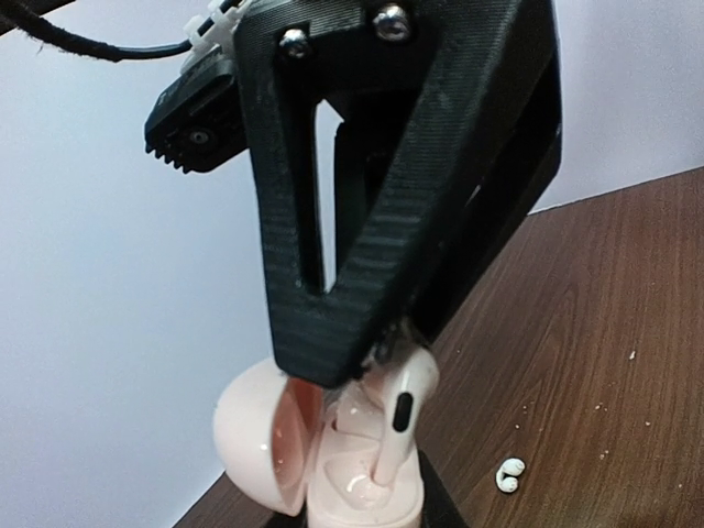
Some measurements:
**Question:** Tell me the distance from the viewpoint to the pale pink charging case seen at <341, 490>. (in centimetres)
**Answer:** Roughly 6cm.

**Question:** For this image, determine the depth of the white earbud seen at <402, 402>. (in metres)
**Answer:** Roughly 0.07m.

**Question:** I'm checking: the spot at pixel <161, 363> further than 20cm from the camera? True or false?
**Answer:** True.

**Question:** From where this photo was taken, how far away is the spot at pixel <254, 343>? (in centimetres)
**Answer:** Roughly 63cm.

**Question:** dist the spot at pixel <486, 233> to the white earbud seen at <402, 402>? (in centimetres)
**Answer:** Roughly 4cm.

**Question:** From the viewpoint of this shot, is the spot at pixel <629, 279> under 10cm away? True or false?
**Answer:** False.

